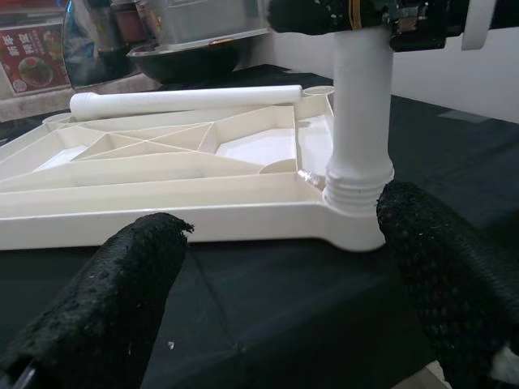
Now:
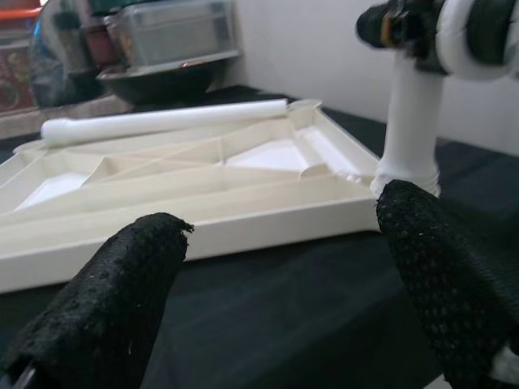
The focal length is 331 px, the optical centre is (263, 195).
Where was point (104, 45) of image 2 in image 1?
[134, 23]
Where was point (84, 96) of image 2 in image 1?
[114, 74]
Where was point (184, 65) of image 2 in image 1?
[213, 43]
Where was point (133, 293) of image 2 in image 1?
on the gripper
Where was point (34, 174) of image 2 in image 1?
[51, 150]
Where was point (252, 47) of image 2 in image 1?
hidden
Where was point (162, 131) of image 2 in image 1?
[177, 110]
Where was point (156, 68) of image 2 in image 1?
[181, 46]
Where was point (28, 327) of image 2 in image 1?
on the gripper
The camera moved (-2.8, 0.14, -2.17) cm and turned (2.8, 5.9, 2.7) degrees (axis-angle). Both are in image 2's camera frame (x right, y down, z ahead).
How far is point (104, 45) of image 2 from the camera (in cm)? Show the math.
Match in image 1: (134, 23)
Lens distortion: small
Corrected for the turn = (134, 23) rotated by (-2.8, -5.9, -2.7) degrees = (89, 43)
Disparity in x = 89 − 104 = -15 px
Pixels from centre = 89 − 263 = -174 px
Depth = (focal length × move right − pixels from centre × move ahead) / disparity = (331 × (-2.8) − (-174) × (-2.17)) / (-15) = (-926.8 − 377.58) / (-15) = -1304.38 / (-15) = 87.0 cm
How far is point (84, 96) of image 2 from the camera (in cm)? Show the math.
Match in image 1: (114, 74)
Lens distortion: small
Corrected for the turn = (114, 74) rotated by (-2.8, -5.9, -2.7) degrees = (68, 94)
Disparity in x = 68 − 84 = -16 px
Pixels from centre = 68 − 263 = -195 px
Depth = (focal length × move right − pixels from centre × move ahead) / disparity = (331 × (-2.8) − (-195) × (-2.17)) / (-16) = (-926.8 − 423.15) / (-16) = -1349.95 / (-16) = 84.4 cm
